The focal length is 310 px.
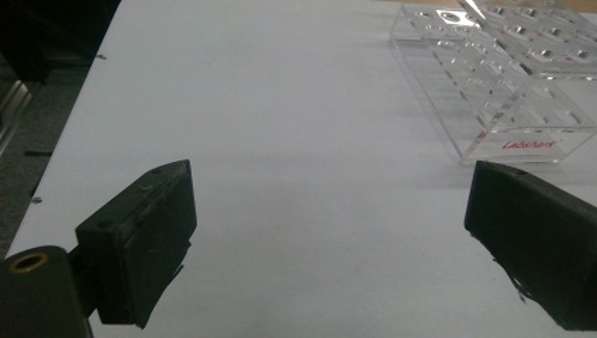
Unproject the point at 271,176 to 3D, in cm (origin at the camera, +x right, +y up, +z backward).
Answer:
(-1.5, -0.5, -17.3)

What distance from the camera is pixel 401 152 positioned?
19.9 cm

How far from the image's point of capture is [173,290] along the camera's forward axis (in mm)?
129

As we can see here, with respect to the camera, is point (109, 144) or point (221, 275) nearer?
point (221, 275)

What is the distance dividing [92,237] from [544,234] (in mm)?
100

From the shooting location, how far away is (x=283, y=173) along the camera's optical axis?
176 millimetres

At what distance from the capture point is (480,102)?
18.7 centimetres

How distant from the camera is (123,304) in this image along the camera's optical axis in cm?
6.2

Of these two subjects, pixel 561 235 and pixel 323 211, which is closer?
pixel 561 235

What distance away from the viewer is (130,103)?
0.640 feet

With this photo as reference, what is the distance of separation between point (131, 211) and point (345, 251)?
0.109 m

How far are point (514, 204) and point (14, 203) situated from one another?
1153 mm

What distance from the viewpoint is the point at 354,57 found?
26.4 cm

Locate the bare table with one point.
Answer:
(282, 106)

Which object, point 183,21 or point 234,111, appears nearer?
point 234,111

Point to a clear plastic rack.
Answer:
(508, 92)

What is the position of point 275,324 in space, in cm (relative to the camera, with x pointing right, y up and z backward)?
(-0.9, -6.5, -12.6)

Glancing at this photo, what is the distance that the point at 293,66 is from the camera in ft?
0.800

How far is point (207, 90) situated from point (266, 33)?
0.095 meters
